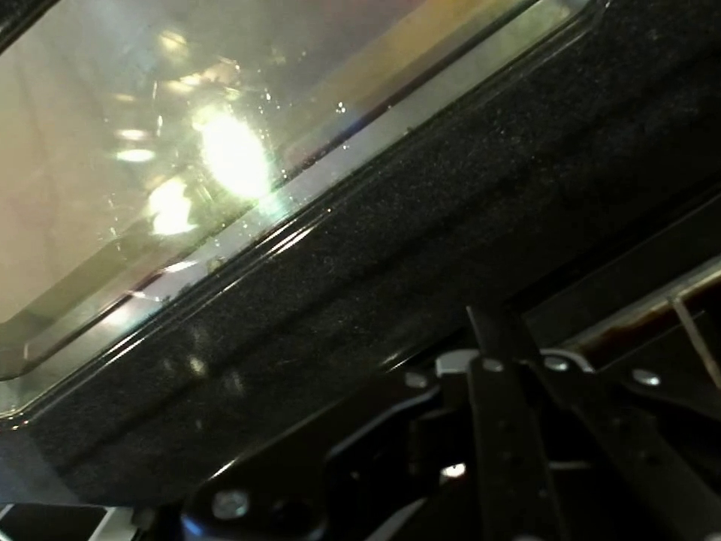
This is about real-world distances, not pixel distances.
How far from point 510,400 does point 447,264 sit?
24.3 cm

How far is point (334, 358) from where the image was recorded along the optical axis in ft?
1.30

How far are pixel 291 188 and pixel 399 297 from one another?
0.371 feet

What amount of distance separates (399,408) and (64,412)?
296mm

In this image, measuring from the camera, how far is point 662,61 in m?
0.27

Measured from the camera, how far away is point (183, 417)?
0.39 m

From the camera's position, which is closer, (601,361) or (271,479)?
(271,479)

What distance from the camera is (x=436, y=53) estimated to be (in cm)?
27.0

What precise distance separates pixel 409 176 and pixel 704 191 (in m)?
0.26

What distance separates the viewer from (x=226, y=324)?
32.1 centimetres

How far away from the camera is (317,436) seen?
0.336 feet

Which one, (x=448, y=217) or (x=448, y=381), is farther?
(x=448, y=217)

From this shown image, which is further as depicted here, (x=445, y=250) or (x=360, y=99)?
(x=445, y=250)

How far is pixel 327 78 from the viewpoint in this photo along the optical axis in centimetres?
29.0

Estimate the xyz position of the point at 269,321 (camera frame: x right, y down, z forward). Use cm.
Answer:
(-5.4, 3.1, 33.4)

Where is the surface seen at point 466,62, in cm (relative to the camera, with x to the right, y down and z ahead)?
(5.0, -9.9, 26.0)

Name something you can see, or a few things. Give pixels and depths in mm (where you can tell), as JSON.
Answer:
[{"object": "metal oven rack", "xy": [707, 279]}, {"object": "lowered black oven door", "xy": [392, 248], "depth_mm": 314}]

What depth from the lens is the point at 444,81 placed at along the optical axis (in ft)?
0.86
